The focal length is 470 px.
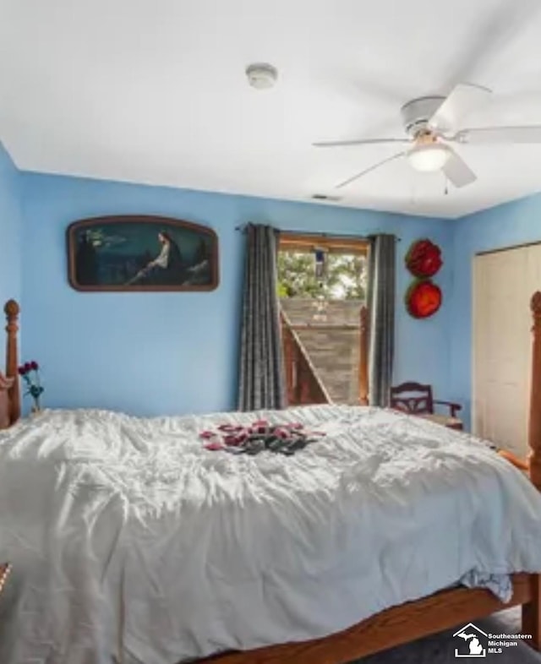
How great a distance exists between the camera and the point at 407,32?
1736 millimetres

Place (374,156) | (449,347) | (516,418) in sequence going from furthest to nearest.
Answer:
(449,347)
(516,418)
(374,156)

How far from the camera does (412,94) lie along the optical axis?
7.14 feet

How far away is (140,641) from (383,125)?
98.3 inches

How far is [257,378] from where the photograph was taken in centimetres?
379

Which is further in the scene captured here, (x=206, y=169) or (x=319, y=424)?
(x=206, y=169)

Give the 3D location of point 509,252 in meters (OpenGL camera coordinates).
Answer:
(2.01, 0.67, -3.98)

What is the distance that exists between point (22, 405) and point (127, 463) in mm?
1782

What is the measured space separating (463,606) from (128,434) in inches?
64.1

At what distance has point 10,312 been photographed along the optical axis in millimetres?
2434

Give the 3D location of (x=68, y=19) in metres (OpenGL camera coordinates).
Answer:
(-0.71, 1.10, -1.67)

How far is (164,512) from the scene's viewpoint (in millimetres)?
1457

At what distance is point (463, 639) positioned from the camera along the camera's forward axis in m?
1.95

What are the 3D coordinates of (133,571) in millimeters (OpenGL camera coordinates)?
(-381, -669, -1318)

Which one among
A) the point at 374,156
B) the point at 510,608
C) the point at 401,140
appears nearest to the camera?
the point at 510,608

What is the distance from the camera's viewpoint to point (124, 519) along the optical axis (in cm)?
140

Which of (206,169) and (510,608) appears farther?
(206,169)

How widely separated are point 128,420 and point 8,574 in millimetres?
1338

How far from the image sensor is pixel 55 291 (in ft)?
11.2

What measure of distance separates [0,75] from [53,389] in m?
2.06

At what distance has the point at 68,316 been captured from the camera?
3.43 metres

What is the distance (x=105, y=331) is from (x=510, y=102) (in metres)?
2.90

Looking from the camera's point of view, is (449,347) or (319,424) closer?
(319,424)
